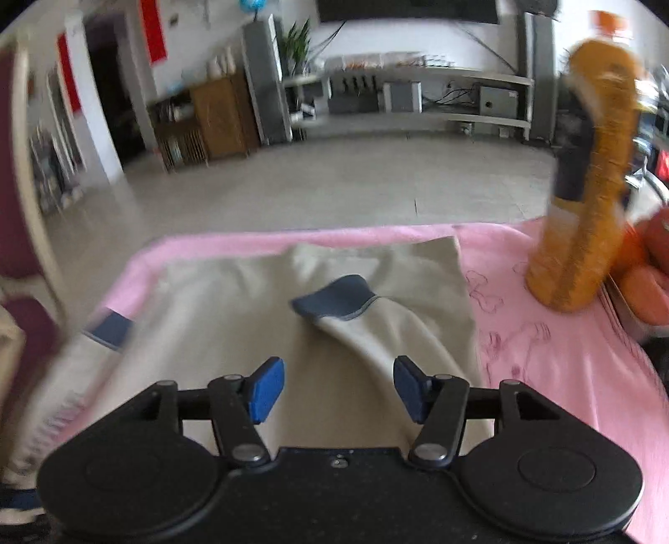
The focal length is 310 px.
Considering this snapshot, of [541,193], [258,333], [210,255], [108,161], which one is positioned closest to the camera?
[258,333]

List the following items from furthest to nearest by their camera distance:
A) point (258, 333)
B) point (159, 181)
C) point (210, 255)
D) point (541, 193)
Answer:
point (159, 181) > point (541, 193) > point (210, 255) > point (258, 333)

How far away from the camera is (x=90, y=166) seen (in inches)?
97.83

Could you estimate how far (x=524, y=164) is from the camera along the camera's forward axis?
4.894 feet

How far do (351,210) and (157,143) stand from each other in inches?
73.63

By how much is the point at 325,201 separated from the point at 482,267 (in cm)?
107.6

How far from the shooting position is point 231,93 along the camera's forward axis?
165.7 cm

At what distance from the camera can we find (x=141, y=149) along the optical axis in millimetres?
2874

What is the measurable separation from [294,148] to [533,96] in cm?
166.7

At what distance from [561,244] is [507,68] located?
2160 mm

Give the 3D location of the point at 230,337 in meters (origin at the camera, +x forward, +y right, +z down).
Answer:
(0.293, -0.110, 0.047)

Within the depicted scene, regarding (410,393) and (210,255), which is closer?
(410,393)

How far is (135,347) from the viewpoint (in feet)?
0.969

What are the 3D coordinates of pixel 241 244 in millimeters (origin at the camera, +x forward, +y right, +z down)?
(413, -137, -64)

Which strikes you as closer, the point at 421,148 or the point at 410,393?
the point at 410,393

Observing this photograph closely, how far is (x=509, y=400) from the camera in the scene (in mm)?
74

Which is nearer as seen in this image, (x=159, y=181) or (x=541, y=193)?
(x=541, y=193)

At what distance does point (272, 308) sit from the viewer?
314mm

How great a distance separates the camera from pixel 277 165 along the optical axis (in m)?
1.741

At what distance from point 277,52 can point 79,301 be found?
1871 mm

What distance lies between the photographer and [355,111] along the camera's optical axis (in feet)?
6.110

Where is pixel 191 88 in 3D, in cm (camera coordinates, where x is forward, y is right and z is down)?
(163.3, -102.7, -138.0)

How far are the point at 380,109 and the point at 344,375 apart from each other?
6.602ft
